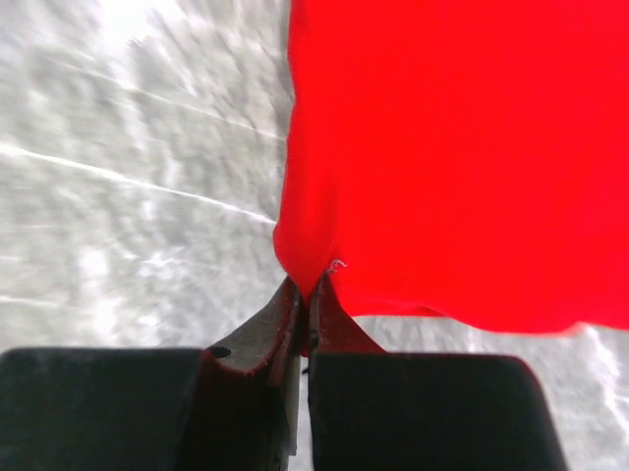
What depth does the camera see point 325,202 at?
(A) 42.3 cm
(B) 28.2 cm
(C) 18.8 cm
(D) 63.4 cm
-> (C)
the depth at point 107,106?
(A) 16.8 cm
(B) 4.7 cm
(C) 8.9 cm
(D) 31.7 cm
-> (A)
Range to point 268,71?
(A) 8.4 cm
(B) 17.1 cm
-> (B)
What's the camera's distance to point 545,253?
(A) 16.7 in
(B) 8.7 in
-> (B)
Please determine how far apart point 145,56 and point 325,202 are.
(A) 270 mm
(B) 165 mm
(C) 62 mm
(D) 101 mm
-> (D)
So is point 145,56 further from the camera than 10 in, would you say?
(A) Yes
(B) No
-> (B)
